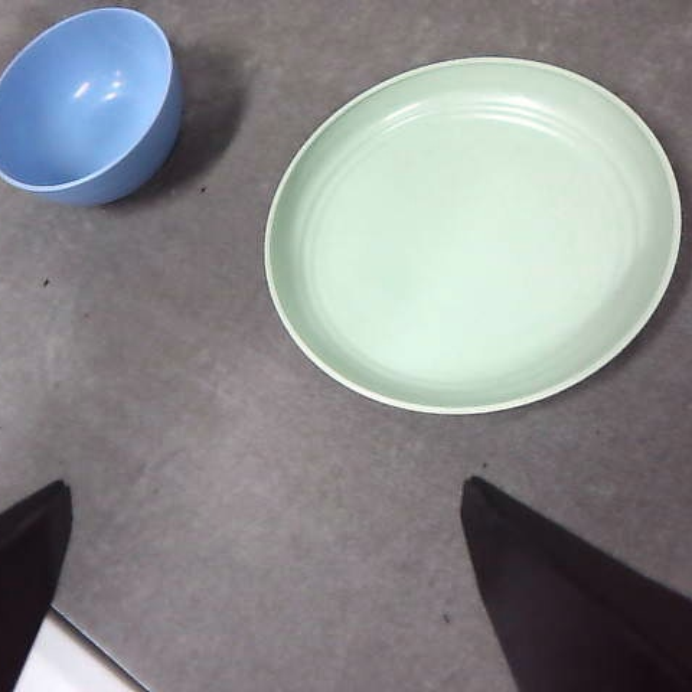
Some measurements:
(1) If this photo were placed immediately to the left of another photo, would the bowl at (84, 105) be closer to the join than to this photo's outer edge?
1) no 2) yes
Solution: 1)
(2) Where should a robot be, left or right of the plate at (472, 232), to push it away from the side edge of the picture it's nearest?
1) left 2) right
Solution: 2)
